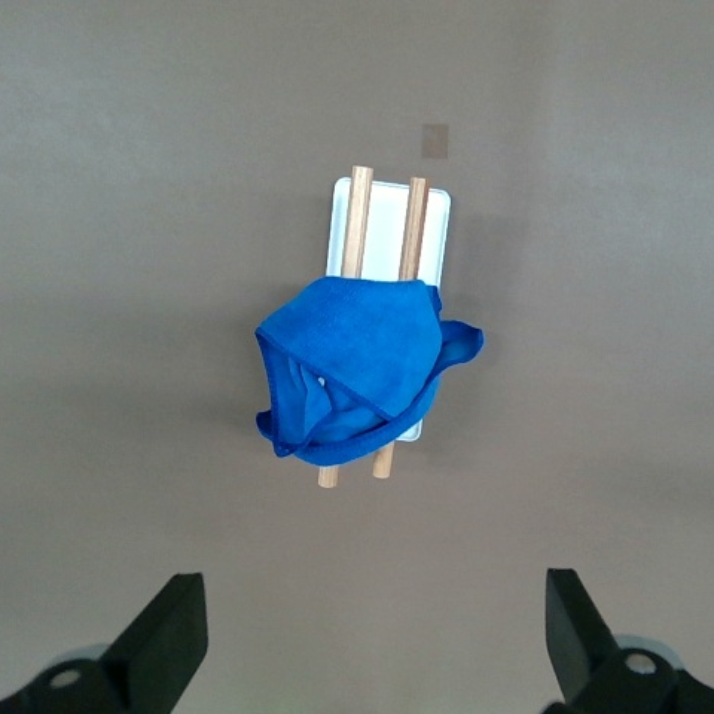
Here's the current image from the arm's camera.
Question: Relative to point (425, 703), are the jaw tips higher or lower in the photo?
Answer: higher

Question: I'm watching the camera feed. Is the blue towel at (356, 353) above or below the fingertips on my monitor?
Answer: above

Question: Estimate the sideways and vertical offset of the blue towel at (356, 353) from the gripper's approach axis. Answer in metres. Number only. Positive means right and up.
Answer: -0.032, 0.047

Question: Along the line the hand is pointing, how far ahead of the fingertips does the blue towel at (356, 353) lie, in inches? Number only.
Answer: 10.1

